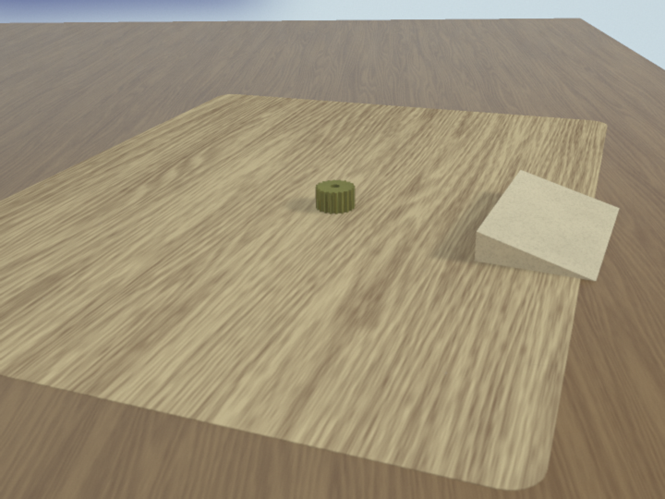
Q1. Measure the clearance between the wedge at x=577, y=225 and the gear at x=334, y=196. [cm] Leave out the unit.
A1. 9.9

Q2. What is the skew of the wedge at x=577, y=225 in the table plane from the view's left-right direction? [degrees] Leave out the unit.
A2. 65

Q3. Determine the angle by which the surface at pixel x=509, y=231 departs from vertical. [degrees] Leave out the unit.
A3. 75

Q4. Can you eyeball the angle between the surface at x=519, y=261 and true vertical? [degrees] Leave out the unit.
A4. 0

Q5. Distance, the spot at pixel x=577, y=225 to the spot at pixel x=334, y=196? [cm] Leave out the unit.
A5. 16.0

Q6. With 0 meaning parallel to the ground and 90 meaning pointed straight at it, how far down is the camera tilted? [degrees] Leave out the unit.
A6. 25

